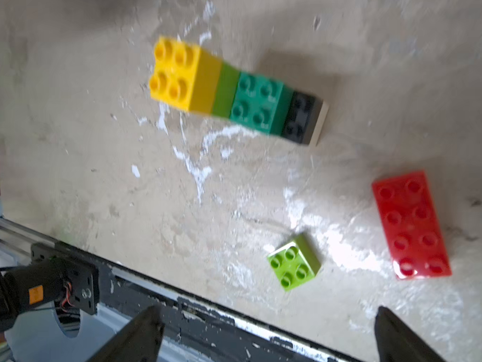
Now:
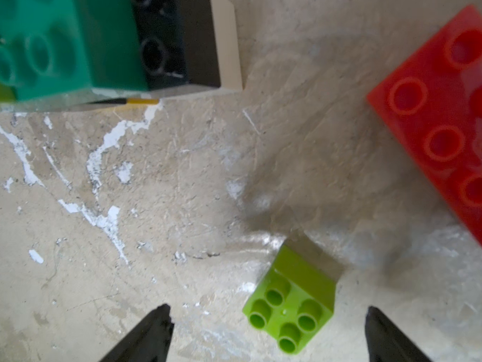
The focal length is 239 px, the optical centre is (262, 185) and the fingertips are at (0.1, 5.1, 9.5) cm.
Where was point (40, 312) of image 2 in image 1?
[117, 206]
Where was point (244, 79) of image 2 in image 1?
[318, 142]
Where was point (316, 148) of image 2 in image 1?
[340, 192]
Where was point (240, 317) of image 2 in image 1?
[257, 263]
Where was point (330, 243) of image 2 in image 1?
[326, 244]
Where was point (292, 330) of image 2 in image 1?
[290, 276]
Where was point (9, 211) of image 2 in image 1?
[132, 135]
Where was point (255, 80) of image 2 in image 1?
[323, 145]
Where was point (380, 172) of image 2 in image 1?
[366, 220]
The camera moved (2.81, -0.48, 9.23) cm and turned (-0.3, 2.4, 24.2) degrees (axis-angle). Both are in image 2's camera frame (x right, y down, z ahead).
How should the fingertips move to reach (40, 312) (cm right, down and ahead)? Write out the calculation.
Match in image 1: (117, 206)
Lens distortion: small
Without the rotation = (117, 206) rotated by (0.3, -2.4, -24.2) degrees = (125, 266)
Parallax in x = 125 - 40 = 85 px
Pixels from centre = 125 - 262 = -137 px
Depth = (focal length × move right - pixels from centre × move ahead) / parallax = (239 × 2.81 - (-137) × 9.23) / 85 = (671.59 - (-1264.51)) / 85 = 1936.1 / 85 = 22.8 cm
Right of the camera ≈ -21.2 cm
Down from the camera ≈ 11.2 cm
Offset = (right, down, depth) - fingertips = (-21.2, 11.2, 22.8) - (0.1, 5.1, 9.5) = (-21.3, 6.1, 13.3) cm
If I closed now, would that point be between the fingertips? no
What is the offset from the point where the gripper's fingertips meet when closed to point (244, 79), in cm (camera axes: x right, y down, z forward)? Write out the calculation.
Match in image 1: (318, 142)
Lens distortion: small
Without the rotation = (318, 142) rotated by (0.3, -2.4, -24.2) degrees = (285, 124)
Parallax in y = 124 - 79 = 45 px
Pixels from centre = 124 - 185 = -61 px
Depth = (focal length × move down - pixels from centre × move ahead) / parallax = (239 × (-0.48) - (-61) × 9.23) / 45 = (-114.72 - (-563.03)) / 45 = 448.31 / 45 = 10.0 cm
Right of the camera ≈ -0.7 cm
Down from the camera ≈ -4.1 cm
Offset = (right, down, depth) - fingertips = (-0.7, -4.1, 10.0) - (0.1, 5.1, 9.5) = (-0.8, -9.2, 0.5) cm
If I closed now, would that point be between the fingertips? no
